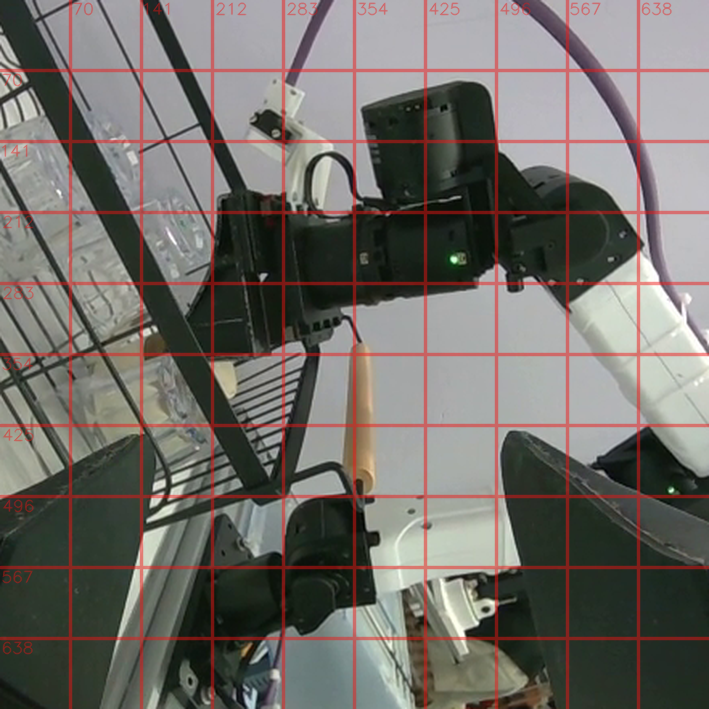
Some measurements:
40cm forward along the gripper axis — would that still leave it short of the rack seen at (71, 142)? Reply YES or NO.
NO
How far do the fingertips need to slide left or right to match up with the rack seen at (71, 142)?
Roughly 11.0cm left for the rack seen at (71, 142).
